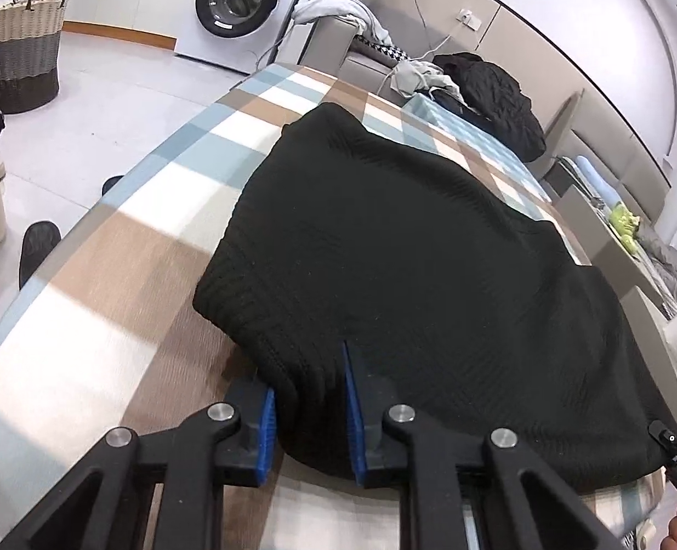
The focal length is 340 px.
Operator: Tell me the distance from the viewpoint to the surface at x=229, y=33.
a: 78 cm
b: 39 cm
c: 156 cm
Robot: c: 156 cm
Operator: Which one's further back, the surface at x=248, y=16 or the surface at x=341, y=537?
a: the surface at x=248, y=16
b: the surface at x=341, y=537
Robot: a: the surface at x=248, y=16
Operator: Compute the depth of the surface at x=415, y=441 in camera coordinates.
a: 2 cm
b: 4 cm
c: 7 cm
d: 14 cm
Robot: c: 7 cm
Operator: How far from the surface at x=491, y=142 is the surface at x=415, y=441?
a: 94 cm
b: 330 cm
c: 177 cm
d: 618 cm
Robot: c: 177 cm
Operator: Less than 70 cm between the lens and the surface at x=462, y=91?
a: No
b: Yes
Robot: a: No
Operator: How long would a straight line from the surface at x=248, y=16 to the surface at x=462, y=91 be?
a: 69 cm
b: 135 cm
Robot: b: 135 cm
Operator: How far apart are the surface at x=229, y=33 and the surface at x=32, y=217 in real space, point to point?
a: 241 cm
b: 161 cm
c: 359 cm
Robot: b: 161 cm
